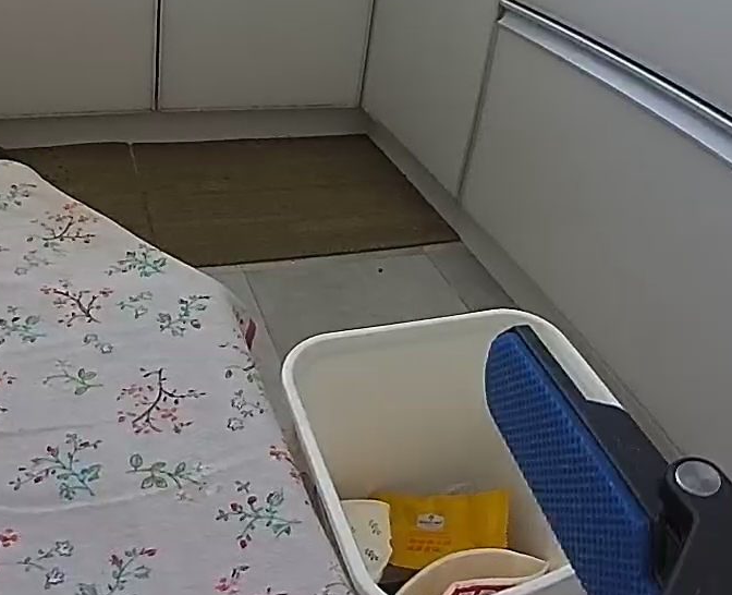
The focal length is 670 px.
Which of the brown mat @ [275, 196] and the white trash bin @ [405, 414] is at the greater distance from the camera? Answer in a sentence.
Between the brown mat @ [275, 196] and the white trash bin @ [405, 414], the one lying at greater depth is the brown mat.
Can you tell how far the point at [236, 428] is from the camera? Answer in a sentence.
The distance from the camera to the point at [236, 428] is 15.7 in.
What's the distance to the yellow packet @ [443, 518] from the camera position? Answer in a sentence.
The range from the camera to the yellow packet @ [443, 518] is 22.6 in.
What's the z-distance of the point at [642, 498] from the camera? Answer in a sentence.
By my estimate, the point at [642, 498] is 3.1 in from the camera.
